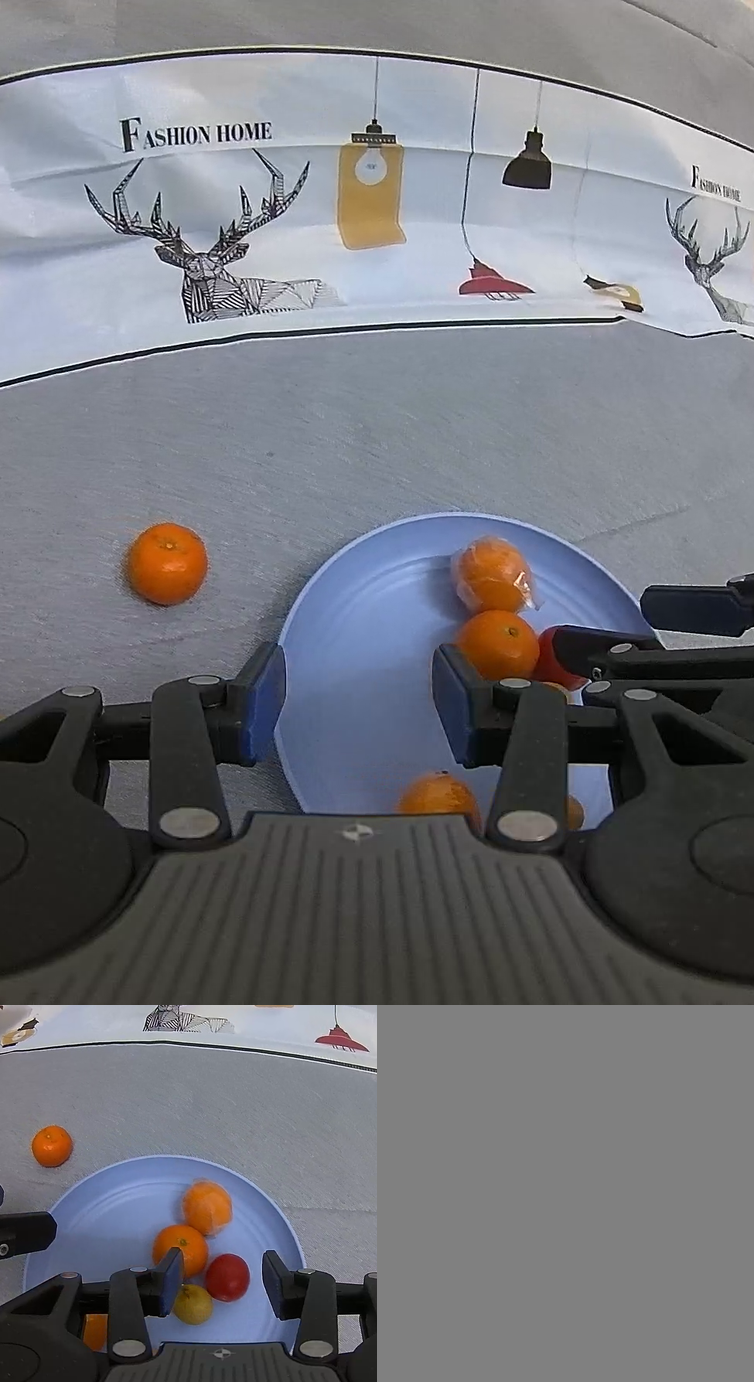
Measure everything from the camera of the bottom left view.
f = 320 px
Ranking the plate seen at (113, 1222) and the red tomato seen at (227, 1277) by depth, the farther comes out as the plate.
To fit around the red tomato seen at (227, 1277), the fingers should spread 3.1 cm.
